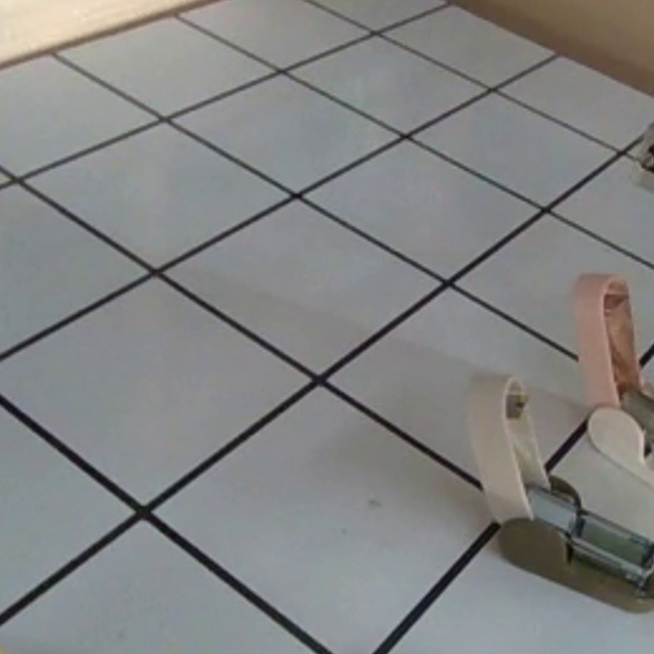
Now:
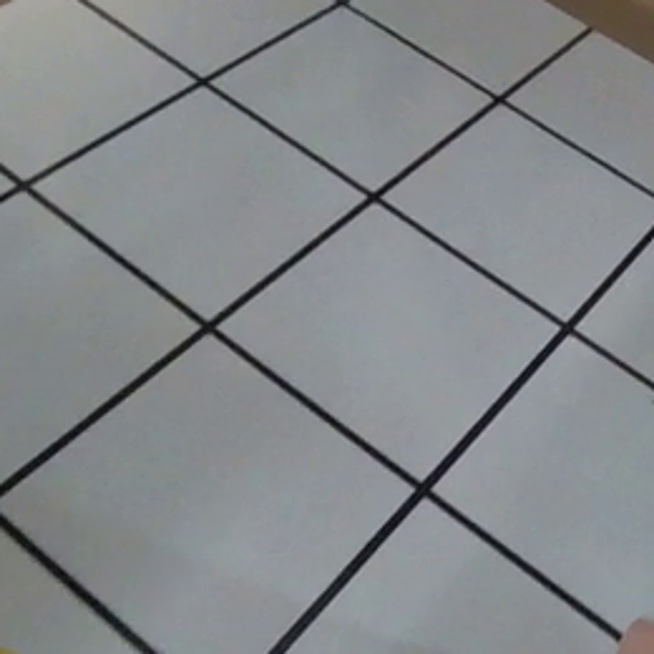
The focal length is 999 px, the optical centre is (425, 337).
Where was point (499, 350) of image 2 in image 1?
[497, 219]
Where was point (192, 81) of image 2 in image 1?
[274, 71]
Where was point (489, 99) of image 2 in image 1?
[484, 89]
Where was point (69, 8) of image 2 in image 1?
[184, 29]
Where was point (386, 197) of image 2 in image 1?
[413, 137]
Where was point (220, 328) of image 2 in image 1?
[304, 197]
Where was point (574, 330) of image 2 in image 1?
[551, 212]
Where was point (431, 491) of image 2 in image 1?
[453, 285]
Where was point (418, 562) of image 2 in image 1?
[446, 318]
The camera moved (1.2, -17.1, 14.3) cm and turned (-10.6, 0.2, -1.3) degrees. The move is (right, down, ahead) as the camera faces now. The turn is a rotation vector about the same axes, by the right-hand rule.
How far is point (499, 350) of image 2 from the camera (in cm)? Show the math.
Match in image 1: (497, 219)
Lens distortion: small
With the camera's turn undone = (497, 219) rotated by (10.6, -0.2, 1.3) degrees = (501, 27)
Parallax in y = 27 − 350 = -323 px
Pixels from centre = 27 − 337 = -310 px
Depth = (focal length × move down − pixels from centre × move ahead) ÷ parallax = (999 × (-17.1) − (-310) × 14.3) ÷ (-323) = (-17082.9 − (-4433)) ÷ (-323) = -12649.9 ÷ (-323) = 39.2 cm
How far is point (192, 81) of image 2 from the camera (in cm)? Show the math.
Match in image 1: (274, 71)
Lens distortion: small
With the camera's turn undone = (274, 71) rotated by (10.6, -0.2, 1.3) degrees = (268, -144)
Parallax in y = -144 − 81 = -225 px
Pixels from centre = -144 − 337 = -481 px
Depth = (focal length × move down − pixels from centre × move ahead) ÷ parallax = (999 × (-17.1) − (-481) × 14.3) ÷ (-225) = (-17082.9 − (-6878.3)) ÷ (-225) = -10204.6 ÷ (-225) = 45.4 cm
